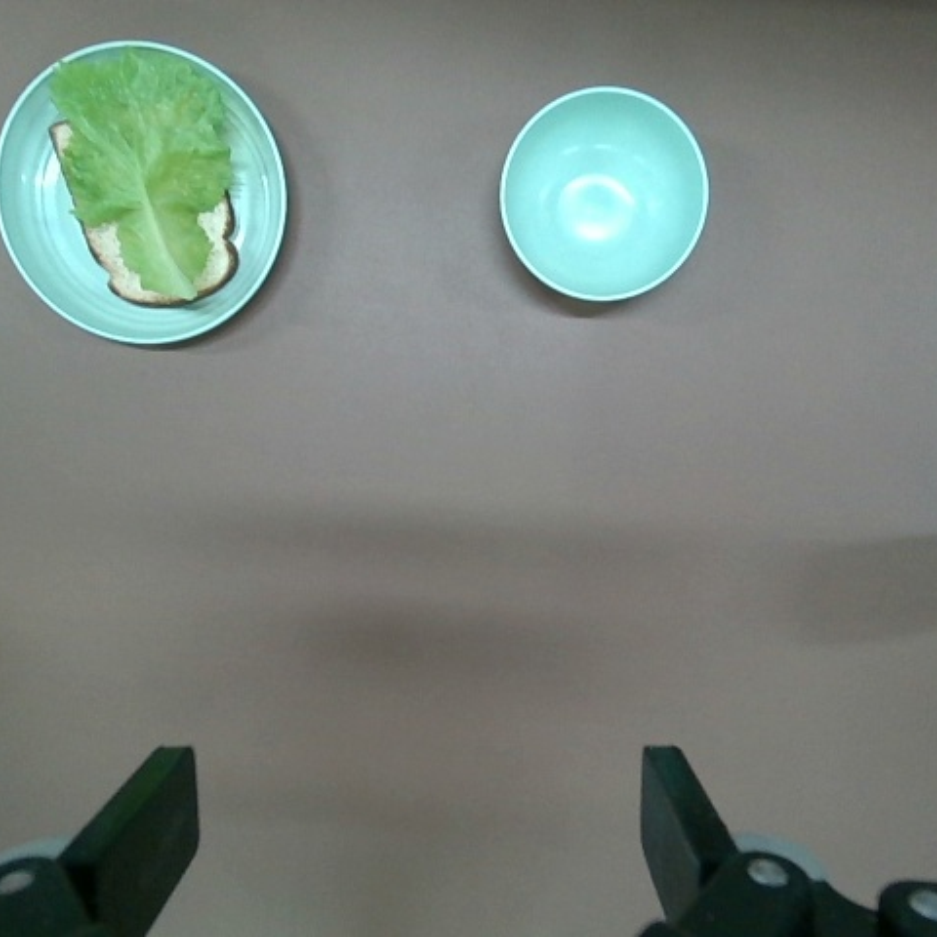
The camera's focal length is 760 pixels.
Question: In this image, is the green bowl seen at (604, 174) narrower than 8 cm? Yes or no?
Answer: no

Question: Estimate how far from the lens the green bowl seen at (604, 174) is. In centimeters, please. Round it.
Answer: 53

